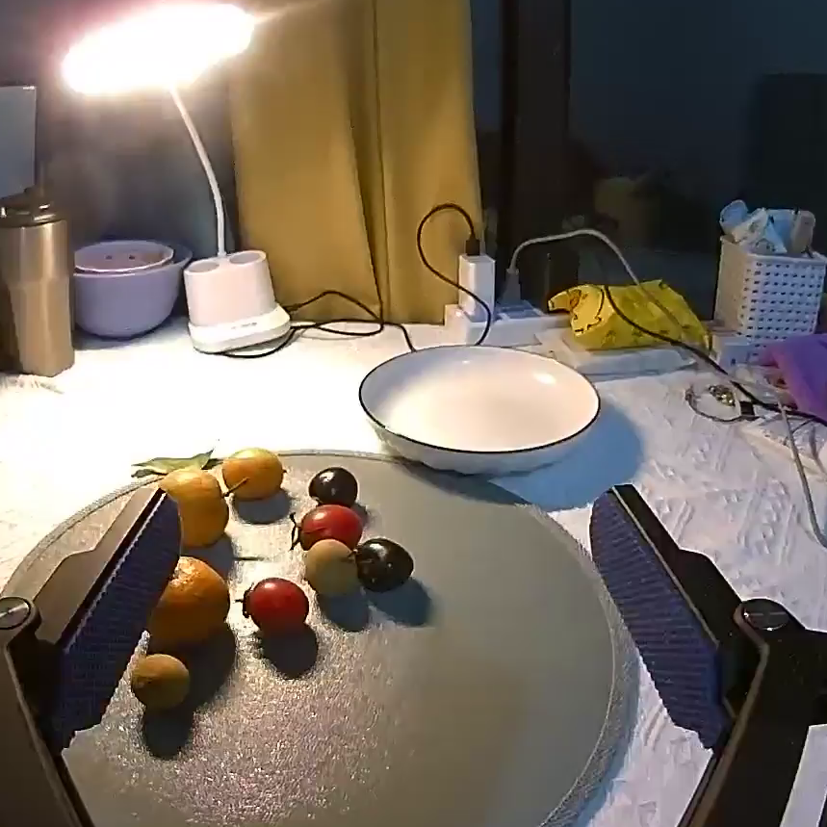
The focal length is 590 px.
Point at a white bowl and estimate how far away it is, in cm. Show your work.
Position in the image: (453, 409)
Opposite edges: (363, 409), (599, 409)
Apparent size = 599 - 363 = 236 px
Real size ≈ 17.3 cm
Distance = focal length × real size / apparent size = 590 × 17.3 / 236 = 43.2 cm
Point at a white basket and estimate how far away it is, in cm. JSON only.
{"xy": [769, 296], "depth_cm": 49.2}
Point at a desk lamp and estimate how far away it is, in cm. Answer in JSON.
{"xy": [160, 48], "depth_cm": 42.3}
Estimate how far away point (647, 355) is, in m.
0.52
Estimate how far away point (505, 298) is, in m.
0.63
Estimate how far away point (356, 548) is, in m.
0.29
